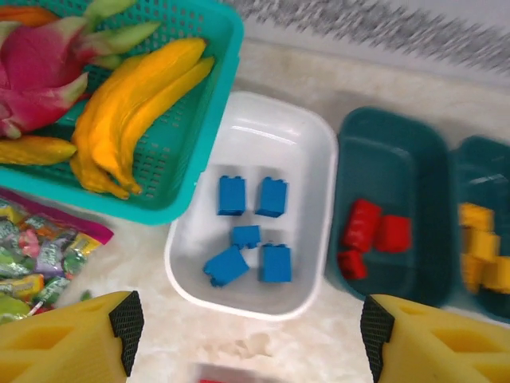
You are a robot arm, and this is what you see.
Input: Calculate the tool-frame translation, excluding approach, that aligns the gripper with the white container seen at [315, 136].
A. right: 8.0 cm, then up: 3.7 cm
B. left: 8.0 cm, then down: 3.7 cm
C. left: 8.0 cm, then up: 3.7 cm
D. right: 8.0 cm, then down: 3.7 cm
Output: D
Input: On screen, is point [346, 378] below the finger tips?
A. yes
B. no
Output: A
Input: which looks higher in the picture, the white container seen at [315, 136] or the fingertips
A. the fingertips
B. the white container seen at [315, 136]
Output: B
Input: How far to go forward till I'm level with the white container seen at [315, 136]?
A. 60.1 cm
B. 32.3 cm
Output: B
